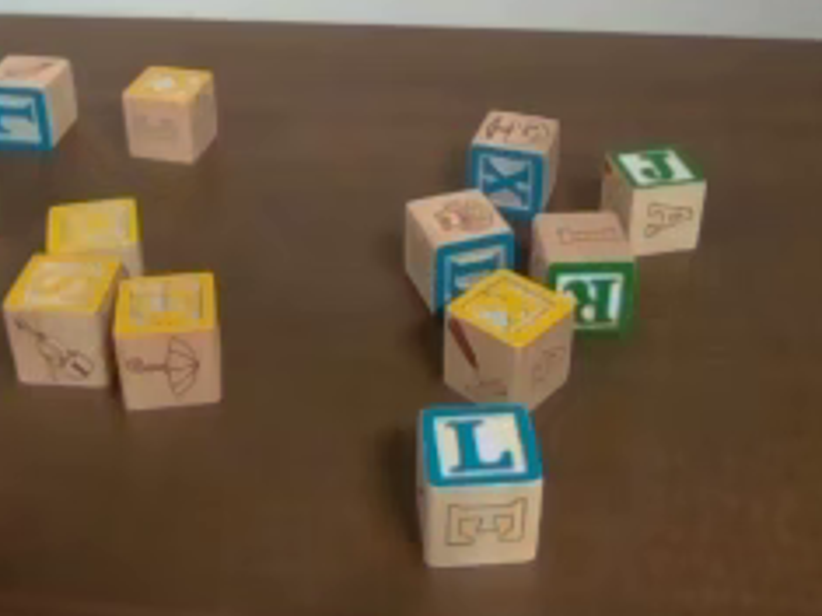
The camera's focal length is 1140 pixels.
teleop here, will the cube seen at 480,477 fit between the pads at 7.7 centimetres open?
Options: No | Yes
Yes
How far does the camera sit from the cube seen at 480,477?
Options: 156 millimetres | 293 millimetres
293 millimetres
